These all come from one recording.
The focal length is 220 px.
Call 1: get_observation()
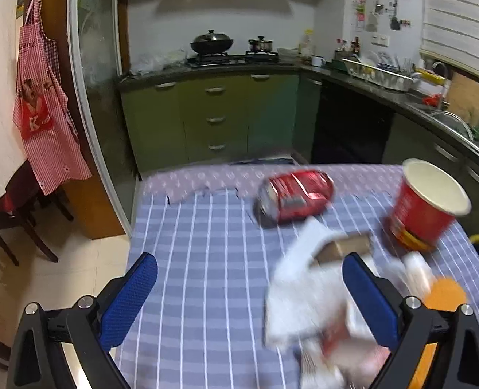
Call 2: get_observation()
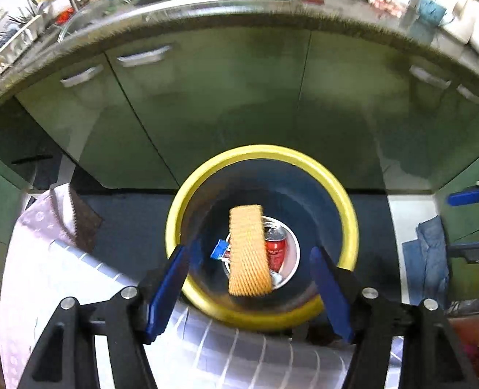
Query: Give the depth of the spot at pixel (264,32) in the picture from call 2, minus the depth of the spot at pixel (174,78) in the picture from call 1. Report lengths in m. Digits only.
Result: -0.94
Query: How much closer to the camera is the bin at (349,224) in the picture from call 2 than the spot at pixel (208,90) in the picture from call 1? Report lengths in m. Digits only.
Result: 1.12
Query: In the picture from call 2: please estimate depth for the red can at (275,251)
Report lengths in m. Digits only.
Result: 0.38
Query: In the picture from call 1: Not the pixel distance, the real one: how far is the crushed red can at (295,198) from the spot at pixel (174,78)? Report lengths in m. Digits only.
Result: 1.30
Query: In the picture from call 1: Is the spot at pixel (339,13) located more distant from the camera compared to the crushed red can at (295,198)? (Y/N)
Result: Y
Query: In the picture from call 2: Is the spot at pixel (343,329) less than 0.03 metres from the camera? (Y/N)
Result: N
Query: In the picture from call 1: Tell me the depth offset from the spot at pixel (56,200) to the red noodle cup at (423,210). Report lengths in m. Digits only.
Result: -0.99
